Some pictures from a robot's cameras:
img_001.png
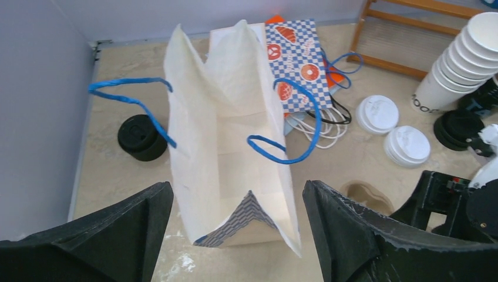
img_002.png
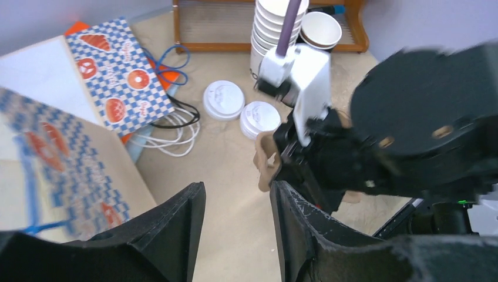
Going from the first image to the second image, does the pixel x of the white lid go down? yes
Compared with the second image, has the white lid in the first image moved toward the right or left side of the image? right
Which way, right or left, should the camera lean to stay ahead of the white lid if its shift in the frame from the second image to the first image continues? right
